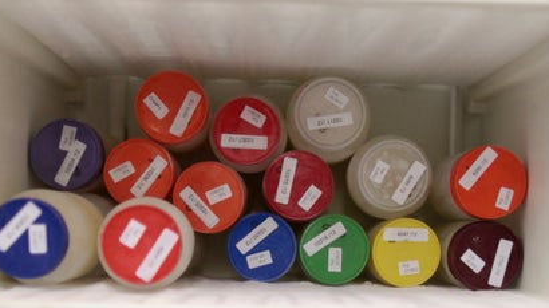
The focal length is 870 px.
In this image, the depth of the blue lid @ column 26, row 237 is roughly 67.8 cm.
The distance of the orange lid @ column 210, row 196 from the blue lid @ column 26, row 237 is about 17.5 cm.
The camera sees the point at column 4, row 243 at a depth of 67.8 cm.
